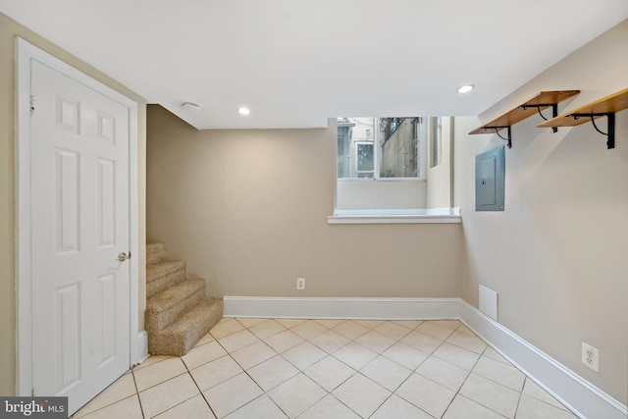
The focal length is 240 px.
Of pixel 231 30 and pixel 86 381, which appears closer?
pixel 231 30

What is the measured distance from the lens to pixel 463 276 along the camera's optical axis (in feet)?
8.39

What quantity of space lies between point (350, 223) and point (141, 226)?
1969mm

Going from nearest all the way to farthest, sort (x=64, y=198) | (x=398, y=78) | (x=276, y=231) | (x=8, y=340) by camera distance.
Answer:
(x=8, y=340)
(x=64, y=198)
(x=398, y=78)
(x=276, y=231)

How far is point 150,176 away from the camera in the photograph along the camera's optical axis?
2713 millimetres

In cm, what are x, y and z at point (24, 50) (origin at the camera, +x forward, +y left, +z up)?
(116, 142, 78)

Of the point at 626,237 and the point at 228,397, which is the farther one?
the point at 228,397

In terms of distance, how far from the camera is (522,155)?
69.7 inches

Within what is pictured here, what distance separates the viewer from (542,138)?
1604 mm

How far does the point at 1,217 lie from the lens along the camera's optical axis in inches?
43.1

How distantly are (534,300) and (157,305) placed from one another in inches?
115

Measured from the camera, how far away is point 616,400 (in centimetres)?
121

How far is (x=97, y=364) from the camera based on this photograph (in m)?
1.54

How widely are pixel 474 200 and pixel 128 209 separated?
10.0ft

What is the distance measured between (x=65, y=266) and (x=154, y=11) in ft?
4.73

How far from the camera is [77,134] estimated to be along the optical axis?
1419 mm

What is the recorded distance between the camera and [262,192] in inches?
106

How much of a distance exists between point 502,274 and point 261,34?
8.15 feet

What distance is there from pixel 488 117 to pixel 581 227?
4.02 feet

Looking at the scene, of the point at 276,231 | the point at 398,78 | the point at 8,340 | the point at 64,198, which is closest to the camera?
the point at 8,340

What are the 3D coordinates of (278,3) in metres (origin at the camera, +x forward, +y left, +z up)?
(1.04, 0.16, 0.91)

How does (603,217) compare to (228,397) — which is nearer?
(603,217)

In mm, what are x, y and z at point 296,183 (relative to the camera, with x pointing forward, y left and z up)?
(2691, 196, 291)
